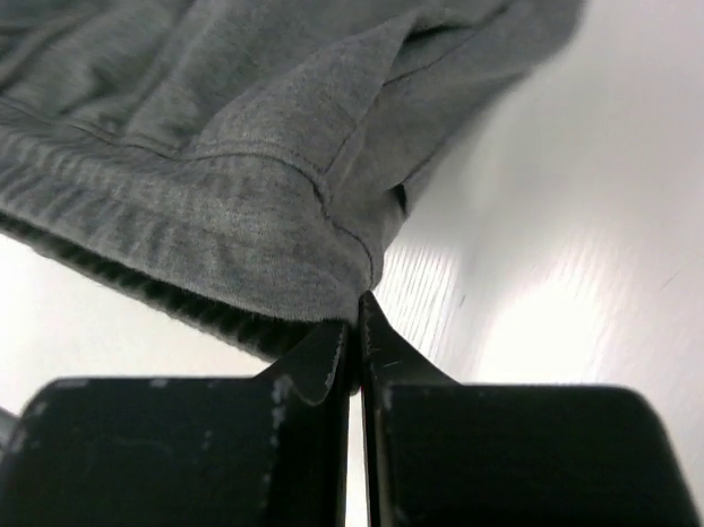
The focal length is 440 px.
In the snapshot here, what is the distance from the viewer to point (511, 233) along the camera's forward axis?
11.07 inches

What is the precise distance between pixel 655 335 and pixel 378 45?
232 mm

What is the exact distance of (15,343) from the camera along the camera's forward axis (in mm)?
423

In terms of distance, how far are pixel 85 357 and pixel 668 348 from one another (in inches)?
17.90

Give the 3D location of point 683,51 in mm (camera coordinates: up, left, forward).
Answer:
(120, -187, 248)

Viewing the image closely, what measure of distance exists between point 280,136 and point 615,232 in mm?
206

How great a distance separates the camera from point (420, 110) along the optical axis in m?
0.257

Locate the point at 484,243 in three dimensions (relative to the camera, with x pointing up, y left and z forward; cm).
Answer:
(1.3, -8.6, 28.6)

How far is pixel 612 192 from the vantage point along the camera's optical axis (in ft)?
0.862

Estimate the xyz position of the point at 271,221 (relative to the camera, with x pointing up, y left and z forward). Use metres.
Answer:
(0.017, 0.032, 0.175)

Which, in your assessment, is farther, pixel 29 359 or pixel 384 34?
pixel 29 359

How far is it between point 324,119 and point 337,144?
1.4 centimetres

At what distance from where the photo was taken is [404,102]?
0.251 m

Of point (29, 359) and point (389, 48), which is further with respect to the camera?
point (29, 359)

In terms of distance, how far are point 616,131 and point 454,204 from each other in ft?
0.338

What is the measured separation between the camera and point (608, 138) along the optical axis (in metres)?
0.261

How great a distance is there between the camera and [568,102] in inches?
10.48

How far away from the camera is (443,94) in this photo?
0.257 meters

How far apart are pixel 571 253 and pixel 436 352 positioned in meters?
0.107

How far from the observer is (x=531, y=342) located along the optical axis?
0.928ft

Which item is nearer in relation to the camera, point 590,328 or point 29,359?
point 590,328
